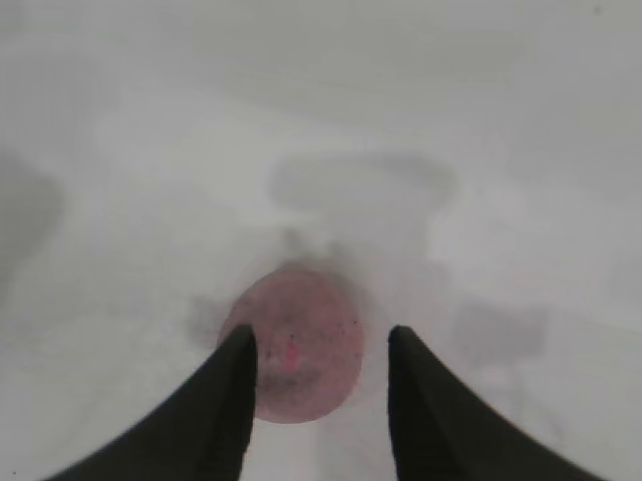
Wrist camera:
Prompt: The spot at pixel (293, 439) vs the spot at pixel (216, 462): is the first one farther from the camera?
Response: yes

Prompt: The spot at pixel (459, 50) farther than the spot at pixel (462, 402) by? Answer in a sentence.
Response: It's 15.8 centimetres farther away.

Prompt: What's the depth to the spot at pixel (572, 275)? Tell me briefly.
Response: 23.6 centimetres or so.

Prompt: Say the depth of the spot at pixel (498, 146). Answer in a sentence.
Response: The depth is 24.2 centimetres.

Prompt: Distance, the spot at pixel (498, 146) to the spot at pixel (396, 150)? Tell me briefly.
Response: Best guess: 4.7 centimetres.

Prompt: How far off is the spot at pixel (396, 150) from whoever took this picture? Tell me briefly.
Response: 24.6 centimetres or so.

